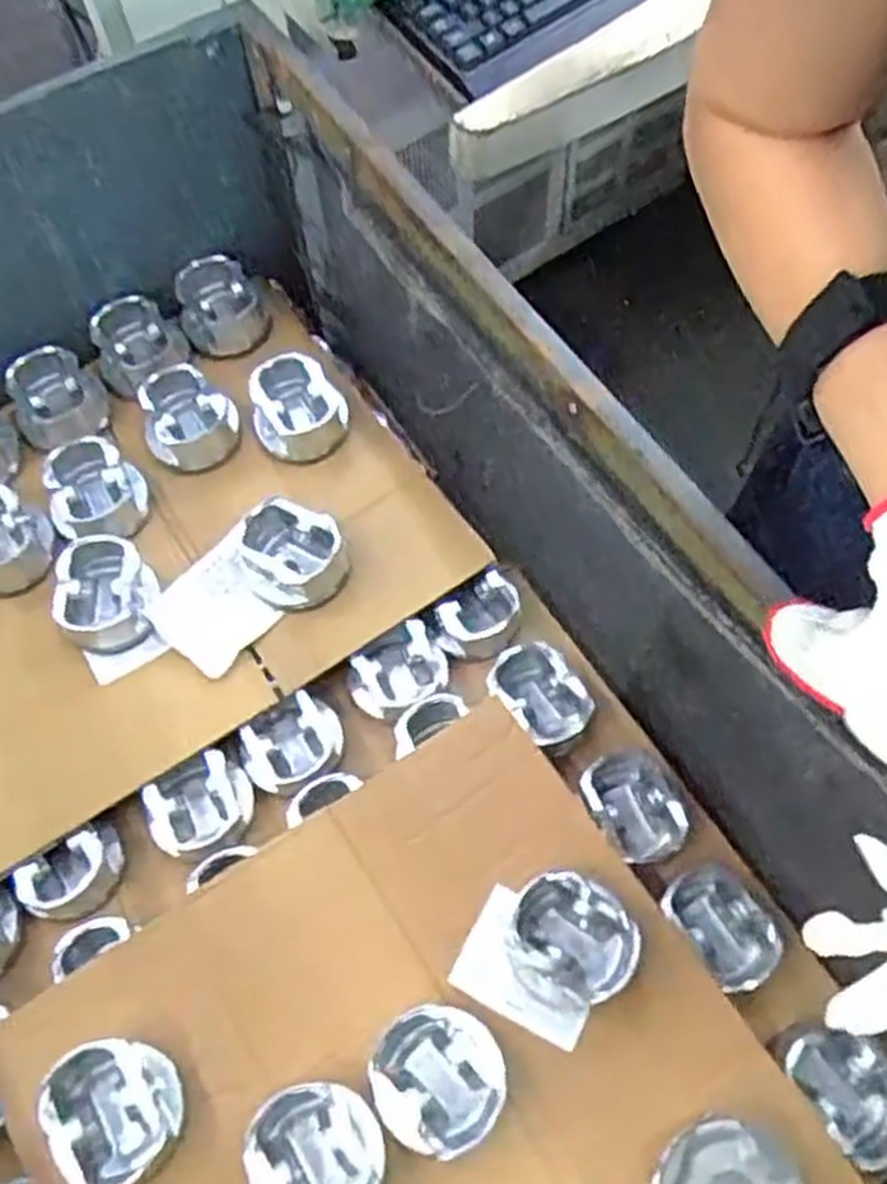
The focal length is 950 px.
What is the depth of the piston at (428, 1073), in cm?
69.1
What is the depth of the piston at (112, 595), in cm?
88.1
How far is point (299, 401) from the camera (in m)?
0.925
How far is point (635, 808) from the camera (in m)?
0.800
